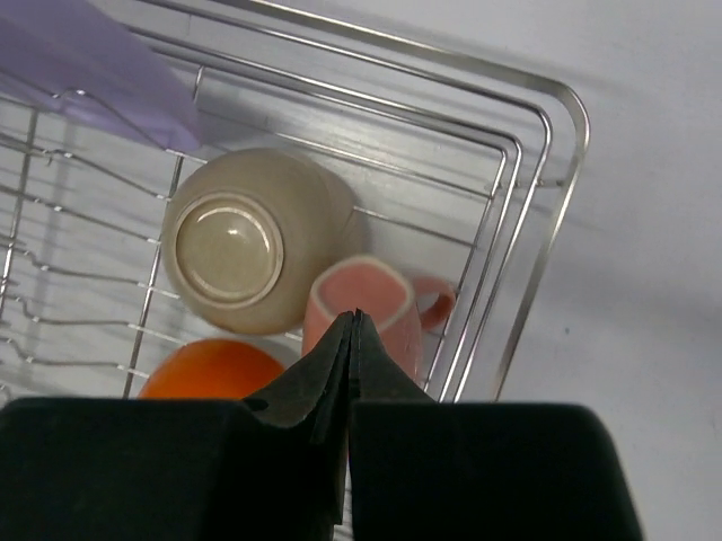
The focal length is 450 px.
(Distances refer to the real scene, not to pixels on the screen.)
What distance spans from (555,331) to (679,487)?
0.133 metres

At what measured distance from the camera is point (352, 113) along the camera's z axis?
0.952 feet

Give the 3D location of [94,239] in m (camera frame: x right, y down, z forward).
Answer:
(-0.203, -0.021, 0.324)

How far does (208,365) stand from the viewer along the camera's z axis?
10.22 inches

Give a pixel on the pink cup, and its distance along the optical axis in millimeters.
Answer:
[378, 299], 198 millimeters

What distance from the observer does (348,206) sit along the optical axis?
262 millimetres

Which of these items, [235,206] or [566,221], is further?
[566,221]

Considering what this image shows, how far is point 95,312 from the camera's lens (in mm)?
331

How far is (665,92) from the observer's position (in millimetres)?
265

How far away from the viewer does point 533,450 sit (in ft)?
0.104

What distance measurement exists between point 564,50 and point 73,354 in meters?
0.407

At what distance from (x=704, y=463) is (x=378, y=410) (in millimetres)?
354

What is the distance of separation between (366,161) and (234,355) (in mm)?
149

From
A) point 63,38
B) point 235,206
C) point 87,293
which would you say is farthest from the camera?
point 87,293

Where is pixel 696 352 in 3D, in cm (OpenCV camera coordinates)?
(20.8, 5.4, 28.0)

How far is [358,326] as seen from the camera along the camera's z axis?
12.8 cm

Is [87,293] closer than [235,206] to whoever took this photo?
No

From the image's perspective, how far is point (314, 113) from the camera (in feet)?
0.961
